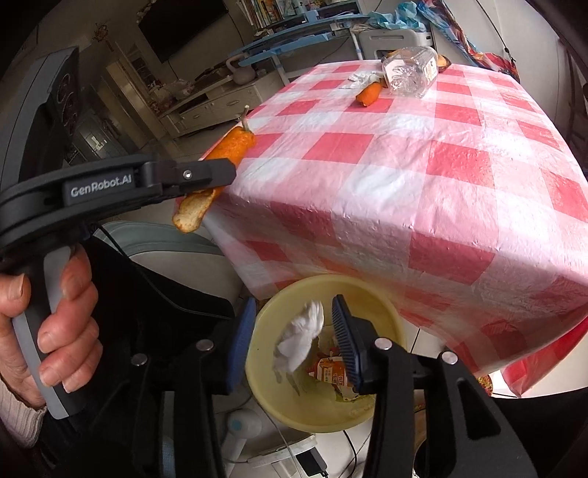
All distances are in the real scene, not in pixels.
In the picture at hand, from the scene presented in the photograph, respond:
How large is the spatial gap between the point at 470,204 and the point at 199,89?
7.240 ft

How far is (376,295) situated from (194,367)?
0.244 meters

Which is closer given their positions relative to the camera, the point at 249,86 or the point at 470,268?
the point at 470,268

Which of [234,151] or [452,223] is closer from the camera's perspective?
[452,223]

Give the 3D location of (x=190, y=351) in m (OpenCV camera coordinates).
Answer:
(-0.039, 0.039, 0.072)

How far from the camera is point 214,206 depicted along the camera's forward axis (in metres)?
0.256

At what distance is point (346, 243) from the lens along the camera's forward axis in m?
0.167

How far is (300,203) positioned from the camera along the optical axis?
165 mm

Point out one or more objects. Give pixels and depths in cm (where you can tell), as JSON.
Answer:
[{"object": "yellow bin", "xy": [386, 313], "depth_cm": 26.6}, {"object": "tissue wad", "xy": [300, 336]}]

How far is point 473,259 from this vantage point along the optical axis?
0.102 meters

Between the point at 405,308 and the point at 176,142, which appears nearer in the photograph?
the point at 405,308

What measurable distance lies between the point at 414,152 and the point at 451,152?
34 millimetres

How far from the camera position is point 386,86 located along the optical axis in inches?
9.86

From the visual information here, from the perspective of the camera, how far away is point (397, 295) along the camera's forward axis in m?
0.244

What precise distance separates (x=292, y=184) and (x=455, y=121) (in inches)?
7.37

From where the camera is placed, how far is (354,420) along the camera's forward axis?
19.1cm

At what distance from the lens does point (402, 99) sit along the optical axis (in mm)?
217

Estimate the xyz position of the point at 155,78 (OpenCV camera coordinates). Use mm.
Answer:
(-1803, -2184, 1896)
